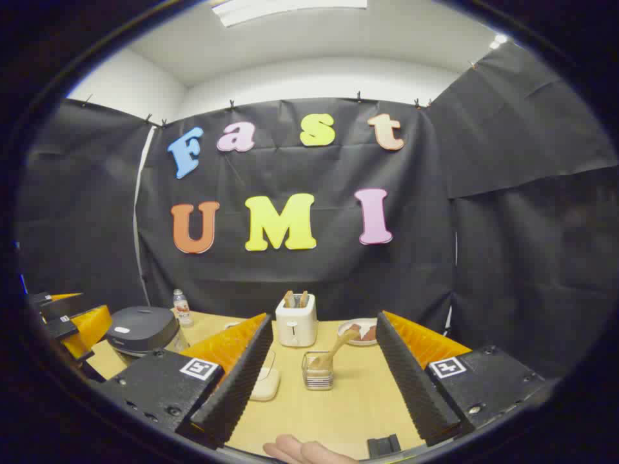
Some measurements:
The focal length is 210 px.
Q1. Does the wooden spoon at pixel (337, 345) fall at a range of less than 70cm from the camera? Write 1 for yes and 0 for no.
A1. 1

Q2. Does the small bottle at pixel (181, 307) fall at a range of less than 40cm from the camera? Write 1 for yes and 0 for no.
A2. 0

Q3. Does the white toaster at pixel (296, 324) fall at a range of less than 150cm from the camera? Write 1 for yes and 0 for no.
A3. 1

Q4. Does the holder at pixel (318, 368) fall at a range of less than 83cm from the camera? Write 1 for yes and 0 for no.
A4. 1

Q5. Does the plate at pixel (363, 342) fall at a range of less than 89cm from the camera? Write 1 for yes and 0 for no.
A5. 1

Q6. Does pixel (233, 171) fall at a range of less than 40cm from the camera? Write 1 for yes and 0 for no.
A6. 0

